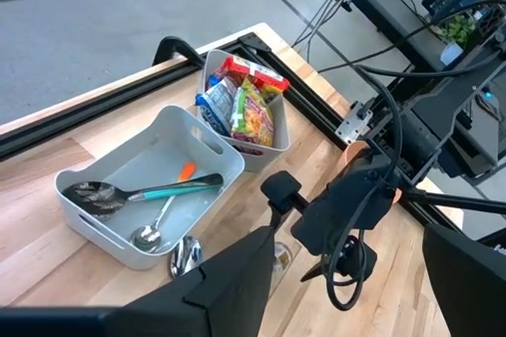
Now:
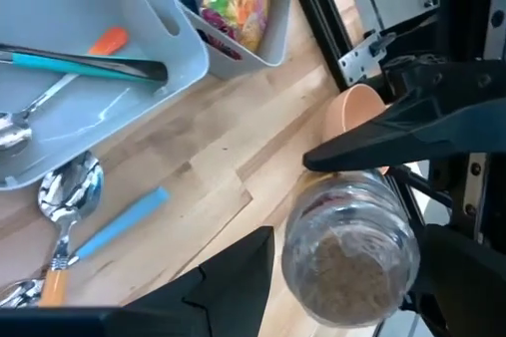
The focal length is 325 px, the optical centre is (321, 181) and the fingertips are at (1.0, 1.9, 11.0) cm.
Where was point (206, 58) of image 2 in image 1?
[242, 161]
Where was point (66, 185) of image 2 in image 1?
[183, 257]
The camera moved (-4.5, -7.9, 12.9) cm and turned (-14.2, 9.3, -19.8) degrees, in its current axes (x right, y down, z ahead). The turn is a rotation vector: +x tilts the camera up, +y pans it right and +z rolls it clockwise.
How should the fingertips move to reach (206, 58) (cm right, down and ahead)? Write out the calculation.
Match in image 1: (242, 161)
Lens distortion: small, but there's too little parallax to triangulate reliably
Depth ≈ 28.7 cm
Right of the camera ≈ -10.3 cm
Down from the camera ≈ -11.0 cm
From the fingertips = (right, down, depth) − fingertips = (-10.3, -11.0, 28.7) − (1.0, 1.9, 11.0) = (-11.3, -12.9, 17.7) cm
Between the fingers? no
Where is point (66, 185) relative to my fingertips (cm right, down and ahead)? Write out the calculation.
Match in image 1: (183, 257)
Lens distortion: small
Corrected for the turn = (183, 257) rotated by (14.2, -9.3, 19.8) degrees = (112, 115)
Parallax in y = 115 − 185 = -70 px
Pixels from centre = 115 − 181 = -66 px
Depth = (focal length × move down − pixels from centre × move ahead) ÷ parallax = (325 × (-7.9) − (-66) × 12.9) ÷ (-70) = (-2567.5 − (-851.4)) ÷ (-70) = -1716.1 ÷ (-70) = 24.5 cm
Right of the camera ≈ -19.5 cm
Down from the camera ≈ 0.3 cm
From the fingertips = (right, down, depth) − fingertips = (-19.5, 0.3, 24.5) − (1.0, 1.9, 11.0) = (-20.5, -1.6, 13.5) cm
Between the fingers? no
